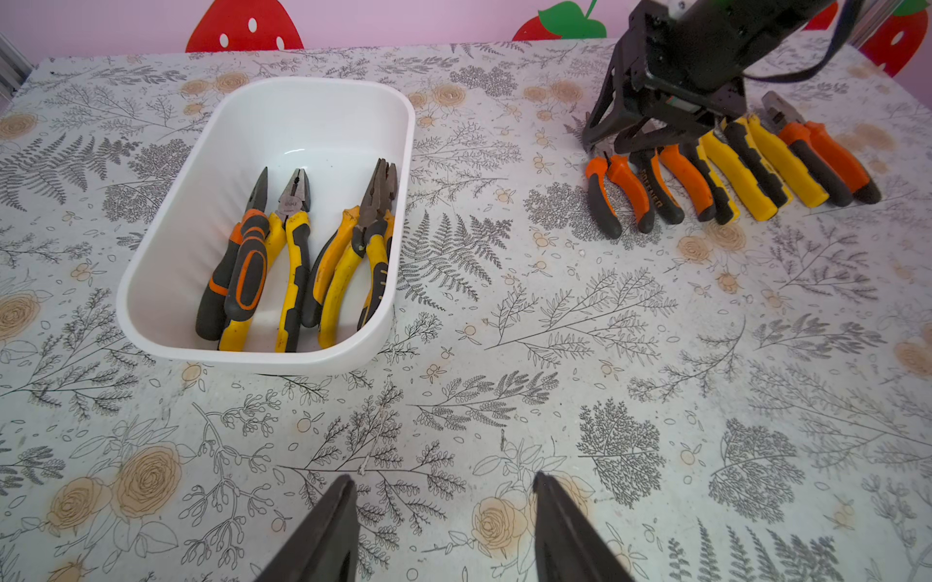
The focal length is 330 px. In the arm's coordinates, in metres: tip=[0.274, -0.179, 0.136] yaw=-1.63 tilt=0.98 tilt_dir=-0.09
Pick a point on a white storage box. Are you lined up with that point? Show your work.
White storage box: at (325, 126)
Where the gripper would land if it went straight down: (448, 491)
Error right in the image ≈ -0.115 m
Error up in the image ≈ 0.279 m
Image right, in the arm's axes = (cos(yaw), sin(yaw)) = (cos(-1.63), sin(-1.63)) = (-0.059, -0.998)
Image up, in the arm's axes = (-sin(yaw), cos(yaw)) = (0.998, -0.059)
Move = error right × image right + error up × image up = -0.115 × (-0.059, -0.998) + 0.279 × (0.998, -0.059) = (0.285, 0.098) m
New position = tip + move = (0.274, -0.179) + (0.285, 0.098) = (0.559, -0.081) m
Length of the move = √(0.285² + 0.098²) = 0.301 m
Lined up (within 0.02 m)? 0.301 ≥ 0.02, so no
